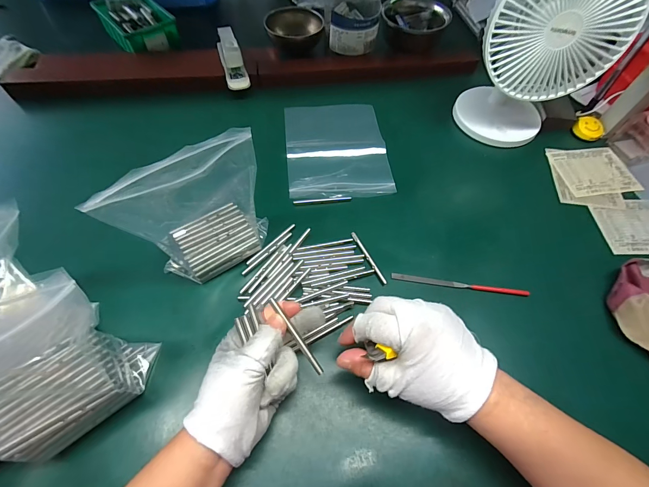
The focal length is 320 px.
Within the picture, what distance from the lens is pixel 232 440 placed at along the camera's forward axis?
24.1 centimetres

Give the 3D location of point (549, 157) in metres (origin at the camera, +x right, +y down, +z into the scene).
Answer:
(0.352, -0.134, 0.507)

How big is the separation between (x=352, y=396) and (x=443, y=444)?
0.092 m

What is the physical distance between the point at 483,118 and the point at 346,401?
1.572 ft

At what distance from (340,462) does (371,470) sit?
27 mm

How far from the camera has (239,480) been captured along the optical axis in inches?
11.01

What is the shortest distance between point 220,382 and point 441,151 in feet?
1.443

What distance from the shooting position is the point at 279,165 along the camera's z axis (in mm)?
466

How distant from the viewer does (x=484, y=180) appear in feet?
1.575

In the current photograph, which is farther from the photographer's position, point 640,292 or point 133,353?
point 640,292

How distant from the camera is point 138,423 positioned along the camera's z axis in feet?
0.989

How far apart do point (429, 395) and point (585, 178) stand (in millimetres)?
443

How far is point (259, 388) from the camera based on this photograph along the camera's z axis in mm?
256

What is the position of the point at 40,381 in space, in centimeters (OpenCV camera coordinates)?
(-23.4, 11.3, 26.6)

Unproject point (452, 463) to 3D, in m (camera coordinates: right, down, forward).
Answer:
(0.115, 0.198, 0.291)

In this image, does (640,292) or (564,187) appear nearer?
(640,292)

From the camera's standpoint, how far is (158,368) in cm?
32.5

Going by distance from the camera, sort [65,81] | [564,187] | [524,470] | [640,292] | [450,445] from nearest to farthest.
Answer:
[524,470] → [450,445] → [640,292] → [564,187] → [65,81]

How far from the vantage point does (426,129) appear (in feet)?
1.706

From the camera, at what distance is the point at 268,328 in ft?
0.888

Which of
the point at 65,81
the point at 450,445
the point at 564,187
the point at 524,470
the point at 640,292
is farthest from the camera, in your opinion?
the point at 65,81

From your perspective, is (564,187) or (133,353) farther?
(564,187)

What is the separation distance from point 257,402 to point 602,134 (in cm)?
64.4
